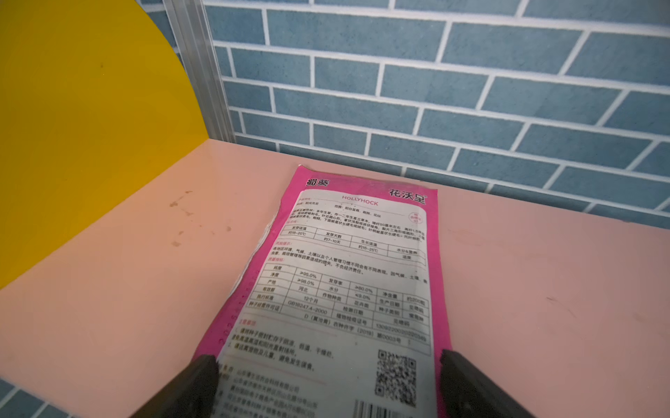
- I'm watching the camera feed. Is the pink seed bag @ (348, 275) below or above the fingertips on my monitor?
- The pink seed bag @ (348, 275) appears above the fingertips in the image.
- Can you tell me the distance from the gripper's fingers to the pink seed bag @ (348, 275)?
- It measures 0.044 m.
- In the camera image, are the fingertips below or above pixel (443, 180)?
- The fingertips appear below pixel (443, 180) in the camera image.
